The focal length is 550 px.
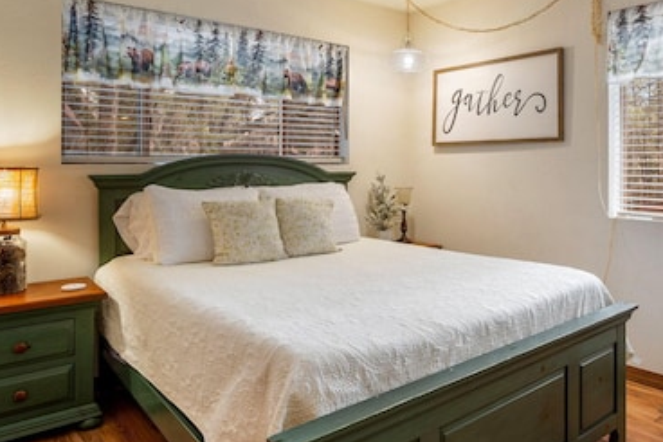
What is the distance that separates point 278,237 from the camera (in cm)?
322

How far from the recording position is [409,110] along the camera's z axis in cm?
464

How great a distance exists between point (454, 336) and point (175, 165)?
224 cm

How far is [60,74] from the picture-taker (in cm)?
328

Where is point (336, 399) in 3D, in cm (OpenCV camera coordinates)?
(2, 49, 160)

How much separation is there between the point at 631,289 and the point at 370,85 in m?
2.50

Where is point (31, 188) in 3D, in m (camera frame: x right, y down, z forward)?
(-1.45, -0.18, 3.00)

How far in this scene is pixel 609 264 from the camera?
3.22 meters

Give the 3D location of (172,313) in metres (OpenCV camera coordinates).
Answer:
(-0.62, 0.36, 2.39)

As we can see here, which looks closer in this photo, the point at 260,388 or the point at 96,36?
the point at 260,388

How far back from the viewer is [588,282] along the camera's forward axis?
2.42 meters

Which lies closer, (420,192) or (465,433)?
(465,433)

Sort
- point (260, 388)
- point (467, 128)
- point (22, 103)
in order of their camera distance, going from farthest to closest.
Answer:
point (467, 128), point (22, 103), point (260, 388)

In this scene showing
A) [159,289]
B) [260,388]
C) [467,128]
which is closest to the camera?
[260,388]

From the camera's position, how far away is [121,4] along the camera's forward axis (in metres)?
3.40

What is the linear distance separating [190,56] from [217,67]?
0.59 feet

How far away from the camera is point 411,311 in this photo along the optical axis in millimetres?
2008

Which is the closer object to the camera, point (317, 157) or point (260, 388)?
point (260, 388)

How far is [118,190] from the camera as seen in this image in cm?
340

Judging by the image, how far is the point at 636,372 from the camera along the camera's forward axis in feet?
10.4

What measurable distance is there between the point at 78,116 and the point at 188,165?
64 centimetres

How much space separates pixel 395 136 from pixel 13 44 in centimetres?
265

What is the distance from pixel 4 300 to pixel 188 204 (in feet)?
3.01
